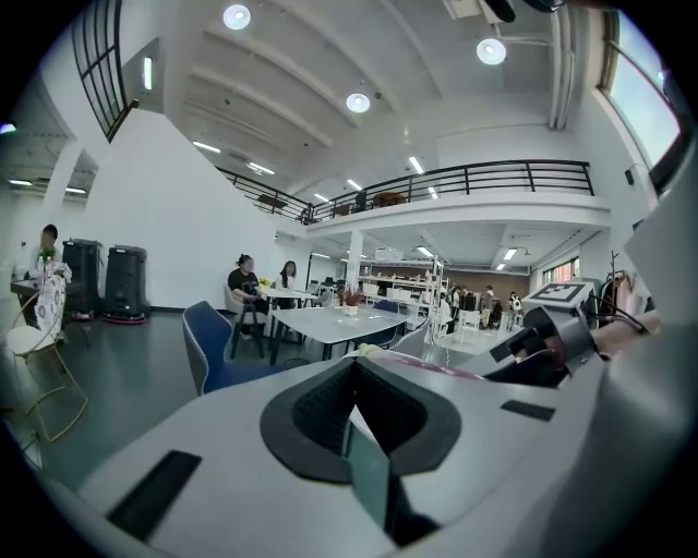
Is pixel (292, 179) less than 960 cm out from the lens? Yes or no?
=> yes
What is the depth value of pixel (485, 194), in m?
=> I'd say 2.244 m.
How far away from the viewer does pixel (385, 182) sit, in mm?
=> About 3923 mm.
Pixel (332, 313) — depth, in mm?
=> Roughly 1336 mm from the viewpoint.
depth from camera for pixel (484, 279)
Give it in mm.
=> It's about 5569 mm away.
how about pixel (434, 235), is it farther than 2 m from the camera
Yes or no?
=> yes
